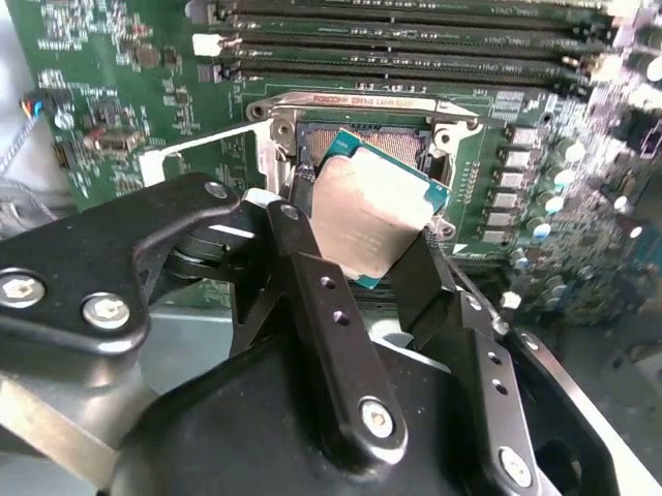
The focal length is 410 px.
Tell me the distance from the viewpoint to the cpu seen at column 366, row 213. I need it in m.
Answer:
0.146
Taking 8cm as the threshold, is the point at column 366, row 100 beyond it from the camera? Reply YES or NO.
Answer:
YES
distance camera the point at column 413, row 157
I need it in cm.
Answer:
18.5
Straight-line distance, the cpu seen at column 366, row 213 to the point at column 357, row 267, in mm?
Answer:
23
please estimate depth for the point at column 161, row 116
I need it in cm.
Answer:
18.1
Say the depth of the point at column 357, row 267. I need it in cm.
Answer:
15.7
